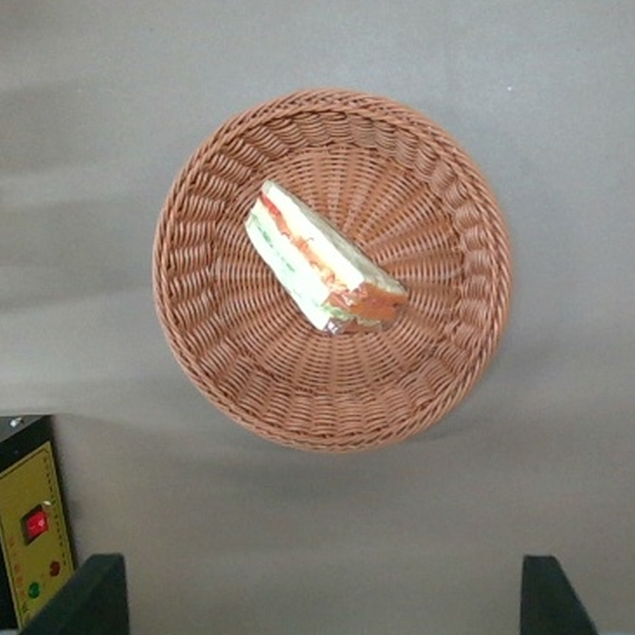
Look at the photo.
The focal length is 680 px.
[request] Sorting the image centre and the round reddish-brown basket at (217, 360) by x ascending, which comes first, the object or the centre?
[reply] the object
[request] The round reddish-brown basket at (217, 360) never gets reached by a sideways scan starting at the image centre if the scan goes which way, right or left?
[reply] right
